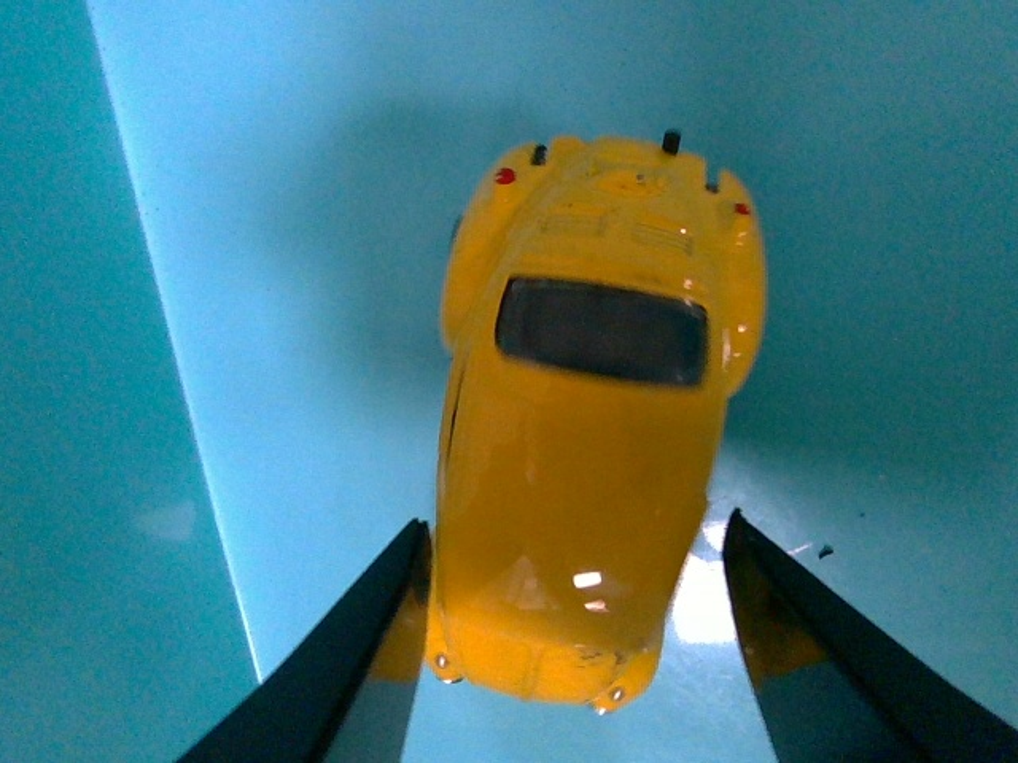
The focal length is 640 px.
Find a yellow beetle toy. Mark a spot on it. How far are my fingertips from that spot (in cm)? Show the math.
Where the fingertips would meet: pixel (564, 524), depth ≈ 10.2 cm
Yellow beetle toy: pixel (589, 463), depth ≈ 8.1 cm
Forward = object depth - fingertip depth = 8.1 - 10.2 = -2.1 cm
Right of the fingertips ≈ 0.1 cm
Down from the fingertips ≈ -1.2 cm
Straight-line distance = √(forward² + right² + down²) = √((-2.1)² + 0.1² + (-1.2)²) = 2.4 cm
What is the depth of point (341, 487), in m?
0.149
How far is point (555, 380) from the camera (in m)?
0.080
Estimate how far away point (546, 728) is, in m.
0.151
